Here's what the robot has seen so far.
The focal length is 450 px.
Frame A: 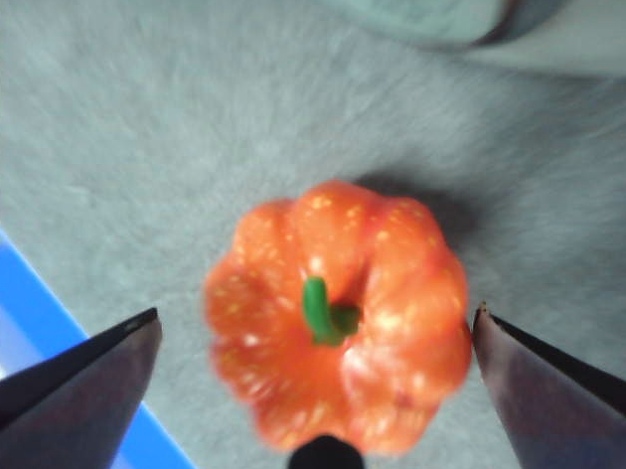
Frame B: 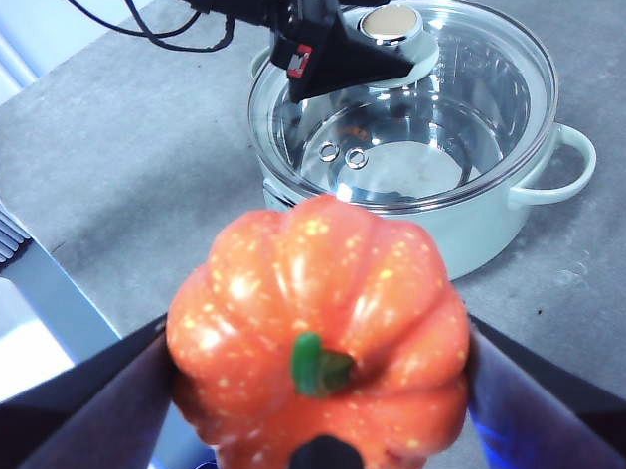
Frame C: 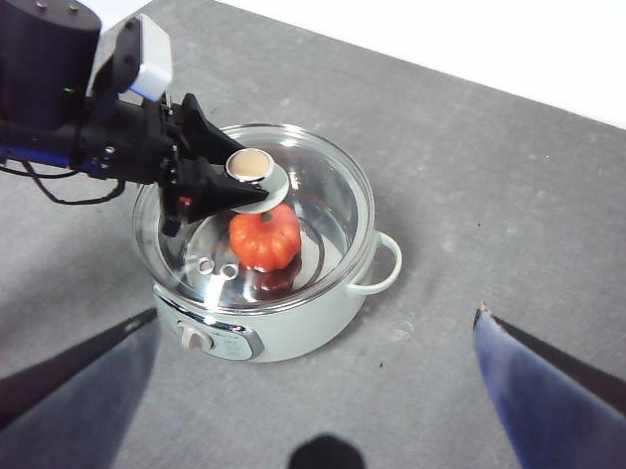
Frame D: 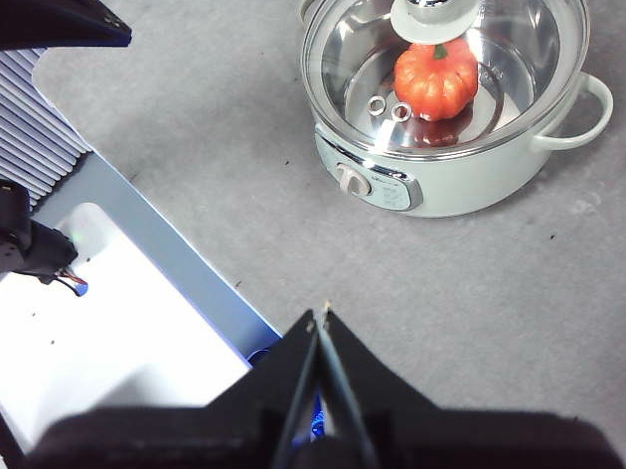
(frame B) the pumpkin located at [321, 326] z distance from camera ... 9.7 centimetres
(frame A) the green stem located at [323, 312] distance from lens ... 10.8 centimetres
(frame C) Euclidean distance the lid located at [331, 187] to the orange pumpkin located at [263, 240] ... 11.0 centimetres
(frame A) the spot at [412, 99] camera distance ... 15.9 centimetres
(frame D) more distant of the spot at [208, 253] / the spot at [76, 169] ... The spot at [76, 169]
